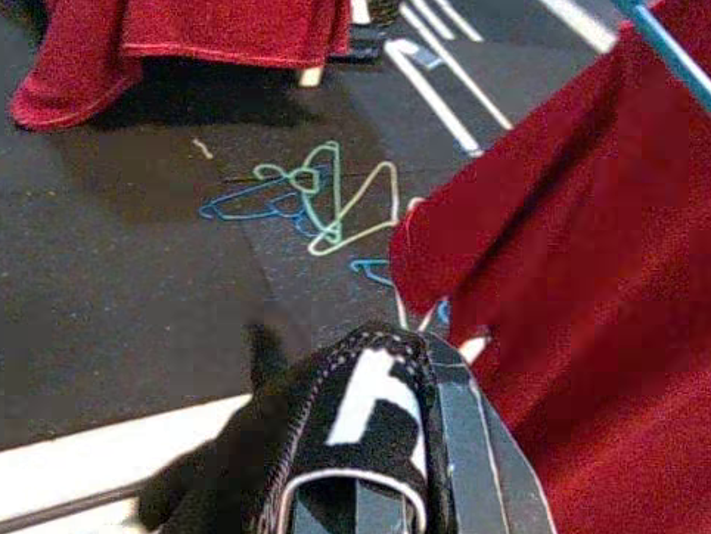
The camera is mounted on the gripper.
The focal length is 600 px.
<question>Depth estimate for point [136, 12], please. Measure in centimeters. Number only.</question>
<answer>94.1</answer>
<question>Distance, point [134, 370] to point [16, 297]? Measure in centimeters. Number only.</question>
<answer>19.7</answer>
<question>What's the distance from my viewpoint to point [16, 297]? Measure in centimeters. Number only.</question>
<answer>83.9</answer>
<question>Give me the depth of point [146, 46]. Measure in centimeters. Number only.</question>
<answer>96.8</answer>
